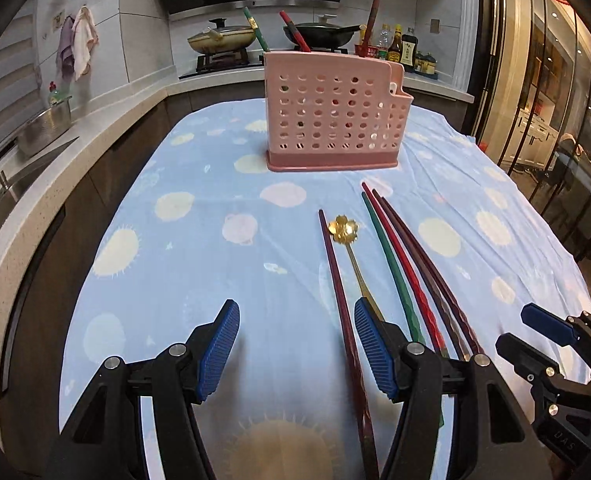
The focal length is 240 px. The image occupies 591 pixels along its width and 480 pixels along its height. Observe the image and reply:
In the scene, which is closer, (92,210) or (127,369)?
(127,369)

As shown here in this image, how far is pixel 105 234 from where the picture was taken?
8.53 inches

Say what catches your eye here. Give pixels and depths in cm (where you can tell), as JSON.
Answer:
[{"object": "blue dotted tablecloth", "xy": [201, 259], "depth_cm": 19.6}, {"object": "steel pot", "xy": [45, 126]}, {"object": "pink perforated utensil holder", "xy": [332, 114], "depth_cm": 24.5}]

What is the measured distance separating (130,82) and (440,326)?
1.03 meters

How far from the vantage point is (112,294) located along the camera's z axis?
16.7 cm

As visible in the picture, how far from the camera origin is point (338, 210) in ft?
0.79

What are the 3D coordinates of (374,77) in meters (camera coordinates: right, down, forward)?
(0.088, -0.179, 0.211)

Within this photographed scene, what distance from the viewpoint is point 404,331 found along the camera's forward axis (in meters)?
0.15

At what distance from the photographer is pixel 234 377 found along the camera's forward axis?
5.22 inches

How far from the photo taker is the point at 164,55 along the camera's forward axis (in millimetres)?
808

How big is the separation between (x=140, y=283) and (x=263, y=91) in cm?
77.5

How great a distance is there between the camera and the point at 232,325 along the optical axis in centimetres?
11.2

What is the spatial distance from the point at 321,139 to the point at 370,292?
0.603 ft

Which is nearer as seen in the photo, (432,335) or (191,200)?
(432,335)

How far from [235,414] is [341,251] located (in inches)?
6.02

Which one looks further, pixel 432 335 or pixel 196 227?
pixel 196 227

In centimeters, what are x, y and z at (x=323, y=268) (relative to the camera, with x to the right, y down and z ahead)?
(2.3, 2.3, 19.3)

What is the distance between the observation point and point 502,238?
0.22m
